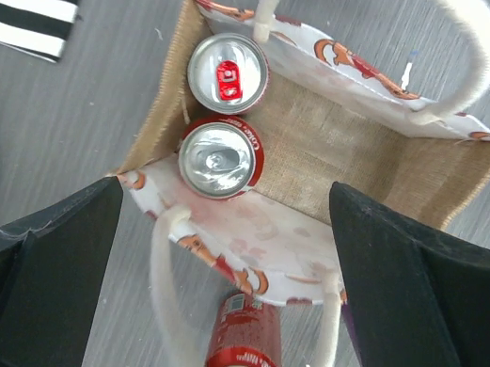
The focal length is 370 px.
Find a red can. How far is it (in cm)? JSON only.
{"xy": [245, 340], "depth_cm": 29.4}
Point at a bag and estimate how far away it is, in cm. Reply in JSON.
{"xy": [418, 154], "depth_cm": 29.5}
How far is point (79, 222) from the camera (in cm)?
10.9
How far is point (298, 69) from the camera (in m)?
0.29
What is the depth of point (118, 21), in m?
0.38
